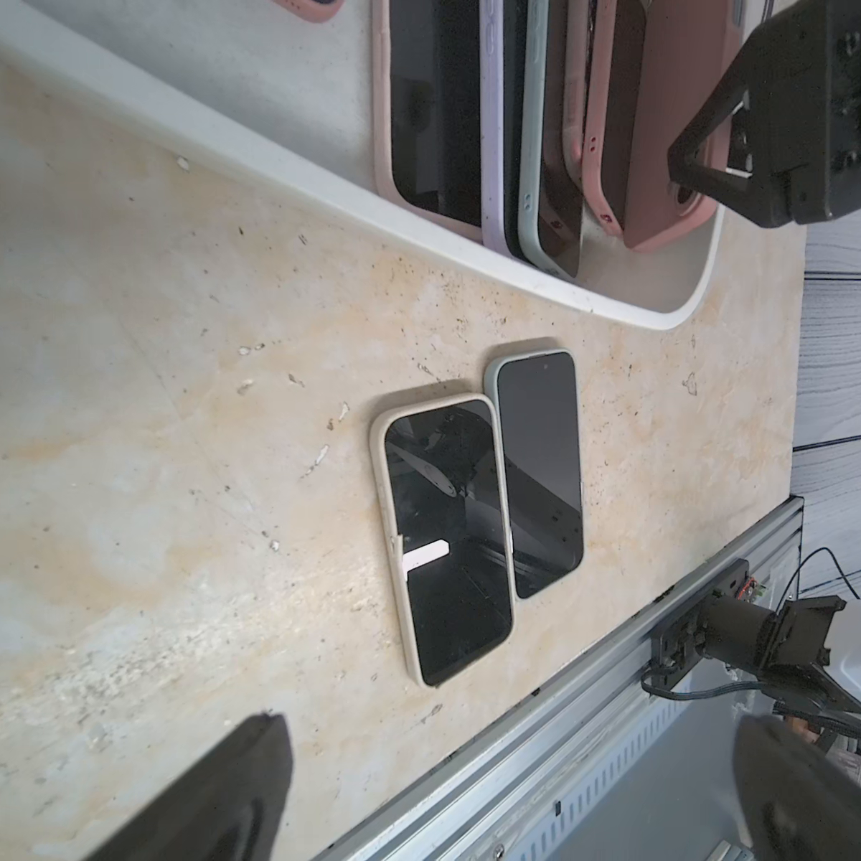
> To line the hand up with the pink phone located at [617, 37], how far left or right, and how far up or down in centimetres? Format: JSON Count right and up as positive.
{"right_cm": 6.3, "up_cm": 15.6}
> How far must I translate sideways so my jaws align with the white-edged phone located at [435, 443] in centimetres? Format: JSON Positive means right.
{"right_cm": -3.1}
> Tell me whether the jaws would still fall short of the pink-cased phone located at [377, 76] once pushed 30 cm along their axis. Format: JSON
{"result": false}
> Would the hand remain short of the white-edged phone located at [435, 443] following a 30 cm forward move along its axis? Format: JSON
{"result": false}
> For alignment with the pink-cased phone located at [377, 76], how should the TCP move sideways and vertically in the tool frame in centimetres? Format: JSON Use signs: + is right and up.
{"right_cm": -5.2, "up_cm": 13.1}
> Estimate the distance between the camera and the pink phone located at [617, 37]. (in centimetres) Format: JSON
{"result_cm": 25.0}
